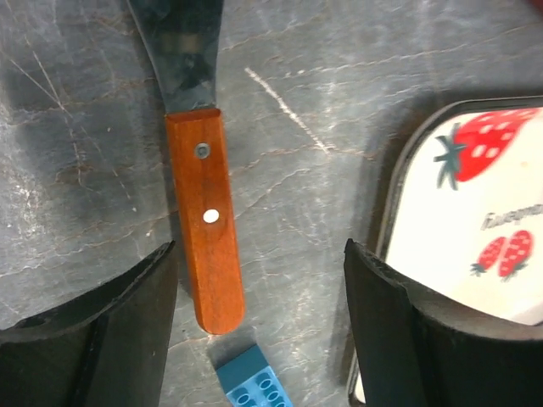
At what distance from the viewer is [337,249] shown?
236mm

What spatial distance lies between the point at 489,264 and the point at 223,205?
280 mm

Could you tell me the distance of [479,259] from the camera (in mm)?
321

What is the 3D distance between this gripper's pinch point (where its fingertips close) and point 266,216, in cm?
5.1

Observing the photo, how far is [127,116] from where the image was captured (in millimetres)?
146

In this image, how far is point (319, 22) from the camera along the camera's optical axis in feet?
0.545

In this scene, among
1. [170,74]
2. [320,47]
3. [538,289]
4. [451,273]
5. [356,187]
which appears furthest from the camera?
[538,289]

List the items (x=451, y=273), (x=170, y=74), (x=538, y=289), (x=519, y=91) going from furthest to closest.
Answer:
1. (x=538, y=289)
2. (x=451, y=273)
3. (x=519, y=91)
4. (x=170, y=74)

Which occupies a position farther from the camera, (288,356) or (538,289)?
(538,289)

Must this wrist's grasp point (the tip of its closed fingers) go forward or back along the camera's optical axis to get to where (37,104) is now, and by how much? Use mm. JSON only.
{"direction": "back", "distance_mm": 18}

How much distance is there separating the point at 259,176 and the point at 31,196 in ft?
0.325

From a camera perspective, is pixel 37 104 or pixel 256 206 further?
pixel 256 206

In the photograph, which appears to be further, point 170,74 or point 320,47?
point 320,47

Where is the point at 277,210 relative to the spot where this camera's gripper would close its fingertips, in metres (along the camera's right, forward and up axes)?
(0.006, 0.051, 0.015)

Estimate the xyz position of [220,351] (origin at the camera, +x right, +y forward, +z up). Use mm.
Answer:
(-32, 228, -92)

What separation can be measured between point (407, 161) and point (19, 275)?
199 mm

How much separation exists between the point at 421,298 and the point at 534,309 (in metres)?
0.441

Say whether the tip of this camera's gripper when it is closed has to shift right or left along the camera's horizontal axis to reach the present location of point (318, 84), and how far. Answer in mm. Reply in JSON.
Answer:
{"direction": "right", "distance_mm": 26}

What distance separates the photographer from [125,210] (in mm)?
163

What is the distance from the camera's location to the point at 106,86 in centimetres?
13.9

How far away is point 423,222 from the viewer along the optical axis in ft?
0.853

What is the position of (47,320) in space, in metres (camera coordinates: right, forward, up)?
(-0.045, 0.073, -0.024)

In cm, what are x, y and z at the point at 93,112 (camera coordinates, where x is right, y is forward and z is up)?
(-6.8, 14.0, 3.5)

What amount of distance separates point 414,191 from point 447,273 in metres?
0.107

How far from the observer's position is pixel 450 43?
20.6 cm

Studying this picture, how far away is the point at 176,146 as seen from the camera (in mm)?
146

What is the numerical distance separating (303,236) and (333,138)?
0.059 m
